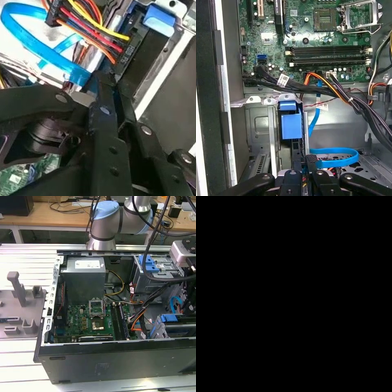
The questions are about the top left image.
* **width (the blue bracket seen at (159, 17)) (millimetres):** 17
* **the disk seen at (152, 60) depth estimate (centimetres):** 17
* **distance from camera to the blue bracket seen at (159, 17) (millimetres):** 155
